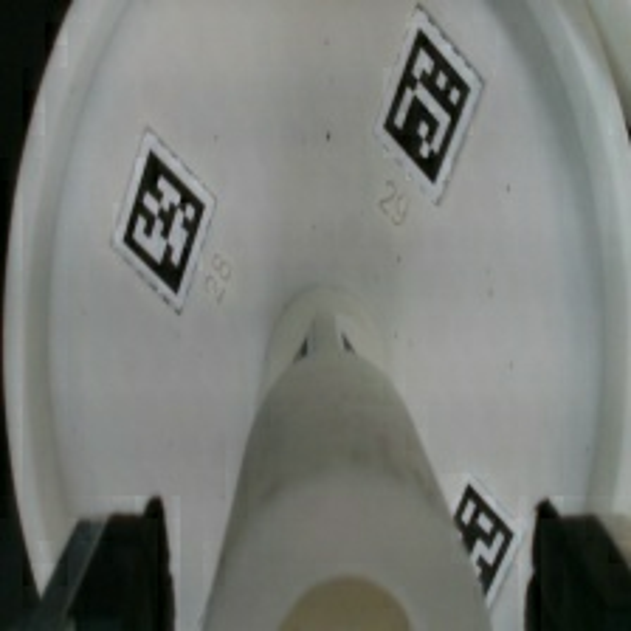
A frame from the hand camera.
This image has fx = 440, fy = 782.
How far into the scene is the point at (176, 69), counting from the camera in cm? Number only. 13.6
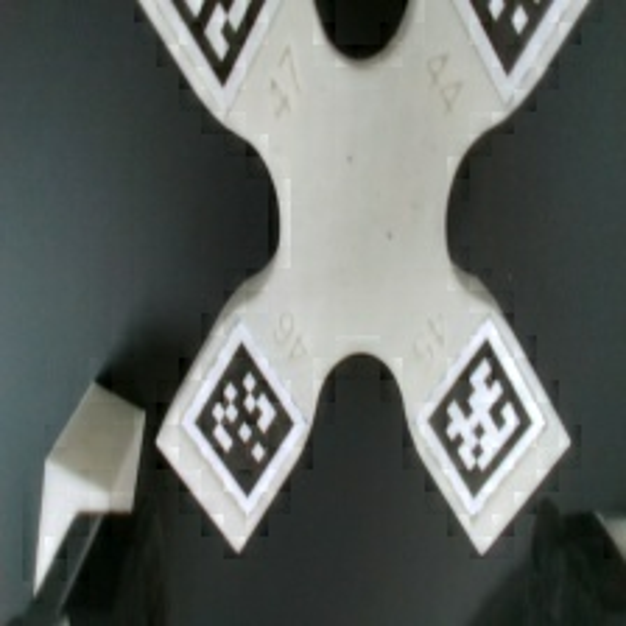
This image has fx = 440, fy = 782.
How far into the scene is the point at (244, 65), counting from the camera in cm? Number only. 10.1
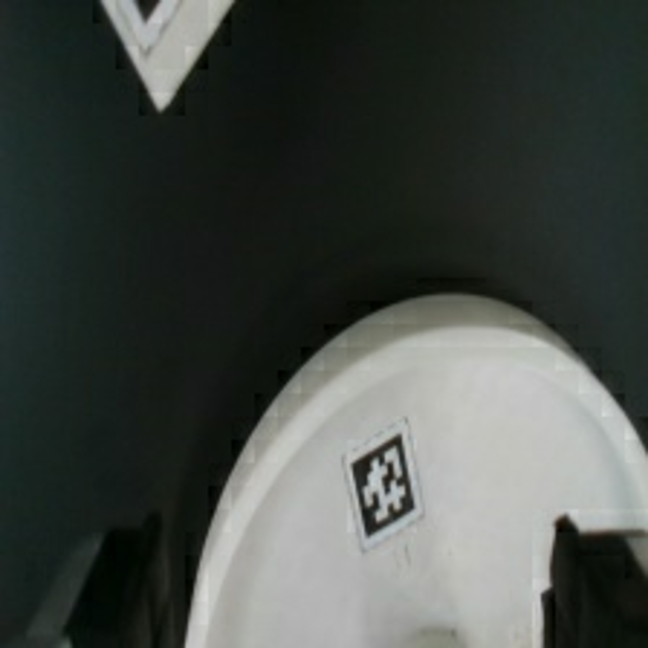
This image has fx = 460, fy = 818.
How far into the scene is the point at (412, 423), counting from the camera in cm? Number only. 17.0
